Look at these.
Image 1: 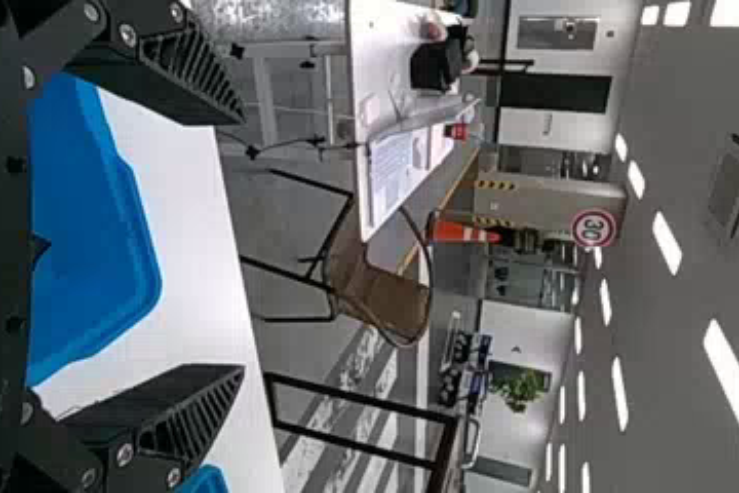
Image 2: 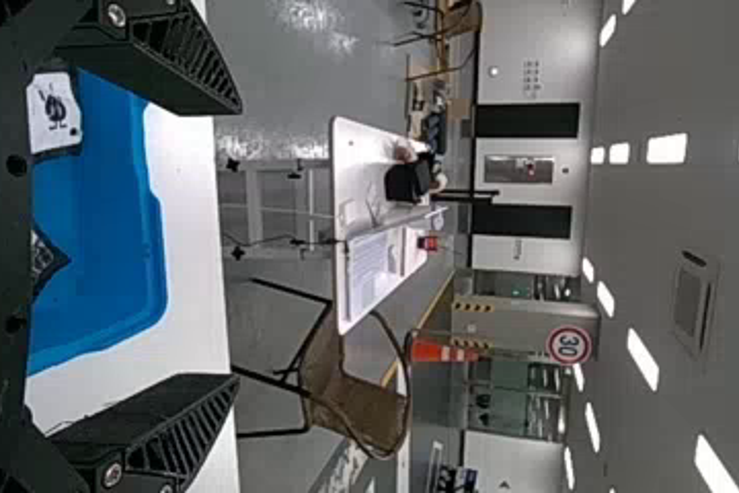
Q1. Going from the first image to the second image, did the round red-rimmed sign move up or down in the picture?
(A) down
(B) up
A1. A

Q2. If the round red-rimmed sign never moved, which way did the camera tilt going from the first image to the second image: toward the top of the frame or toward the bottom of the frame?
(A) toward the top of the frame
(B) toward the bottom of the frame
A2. A

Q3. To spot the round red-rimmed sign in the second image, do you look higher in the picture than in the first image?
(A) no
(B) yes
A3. A

